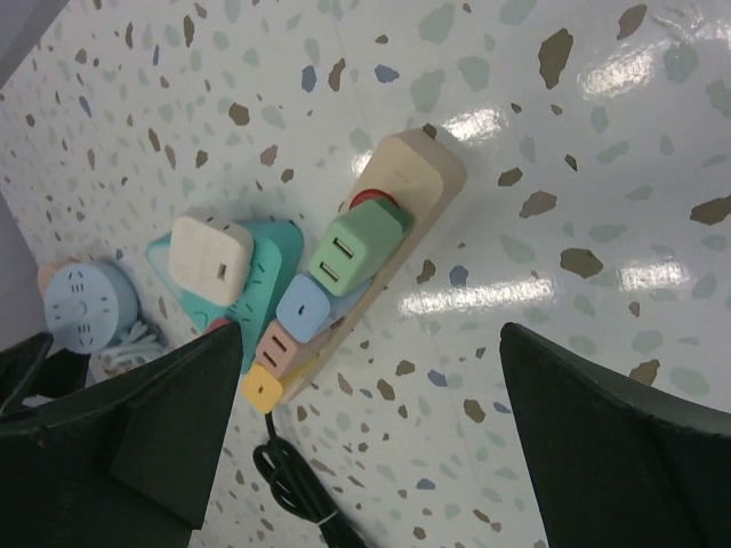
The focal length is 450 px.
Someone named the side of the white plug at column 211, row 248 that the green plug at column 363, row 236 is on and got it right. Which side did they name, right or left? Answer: right
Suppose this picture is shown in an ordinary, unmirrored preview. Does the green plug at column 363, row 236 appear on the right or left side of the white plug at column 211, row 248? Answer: right
